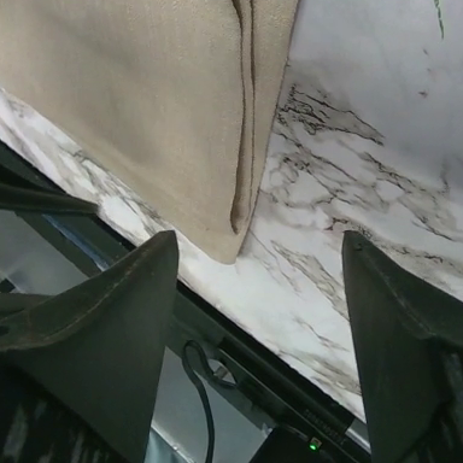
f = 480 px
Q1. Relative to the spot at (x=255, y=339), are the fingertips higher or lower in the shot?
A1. Higher.

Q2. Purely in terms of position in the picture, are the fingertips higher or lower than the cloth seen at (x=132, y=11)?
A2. Lower.

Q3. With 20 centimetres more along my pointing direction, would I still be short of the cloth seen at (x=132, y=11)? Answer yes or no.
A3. No.

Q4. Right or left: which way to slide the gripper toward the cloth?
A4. left

